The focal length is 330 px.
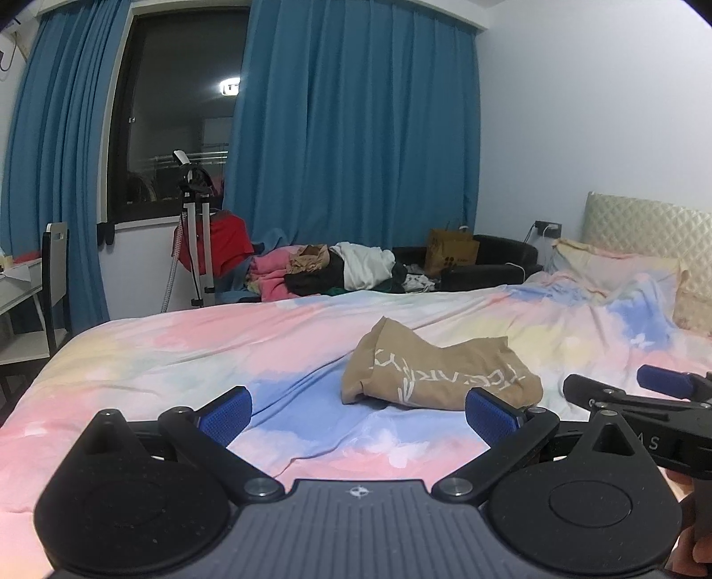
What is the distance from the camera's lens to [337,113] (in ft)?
5.431

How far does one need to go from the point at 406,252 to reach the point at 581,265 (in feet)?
3.551

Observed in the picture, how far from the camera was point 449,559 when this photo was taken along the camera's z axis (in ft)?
0.144

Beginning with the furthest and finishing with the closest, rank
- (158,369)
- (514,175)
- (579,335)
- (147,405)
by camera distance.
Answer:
(514,175) > (579,335) > (158,369) > (147,405)

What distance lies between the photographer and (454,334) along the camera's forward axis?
0.752 meters

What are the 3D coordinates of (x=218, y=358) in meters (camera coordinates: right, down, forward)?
(-0.261, 0.089, 0.575)

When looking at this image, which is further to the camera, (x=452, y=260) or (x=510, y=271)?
(x=452, y=260)

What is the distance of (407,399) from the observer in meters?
0.471

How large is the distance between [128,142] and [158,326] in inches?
62.33

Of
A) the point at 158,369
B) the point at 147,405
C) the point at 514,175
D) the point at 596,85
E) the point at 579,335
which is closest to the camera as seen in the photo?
the point at 147,405

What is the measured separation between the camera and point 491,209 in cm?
207.0

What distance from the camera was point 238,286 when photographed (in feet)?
5.245

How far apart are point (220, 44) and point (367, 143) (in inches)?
45.99

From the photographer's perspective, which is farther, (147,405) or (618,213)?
(618,213)

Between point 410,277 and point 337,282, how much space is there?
498 mm

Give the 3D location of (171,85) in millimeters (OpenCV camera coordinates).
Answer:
(-1123, -1351, 1411)

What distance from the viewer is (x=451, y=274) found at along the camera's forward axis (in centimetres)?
142.7

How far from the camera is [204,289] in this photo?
1.423 m

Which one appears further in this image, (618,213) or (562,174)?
(562,174)

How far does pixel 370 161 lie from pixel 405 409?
5.573 feet

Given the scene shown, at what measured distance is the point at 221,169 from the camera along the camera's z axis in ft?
5.495

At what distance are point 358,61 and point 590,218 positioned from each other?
61.93 inches

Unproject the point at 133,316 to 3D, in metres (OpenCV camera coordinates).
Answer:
(-1.294, 0.028, 1.588)
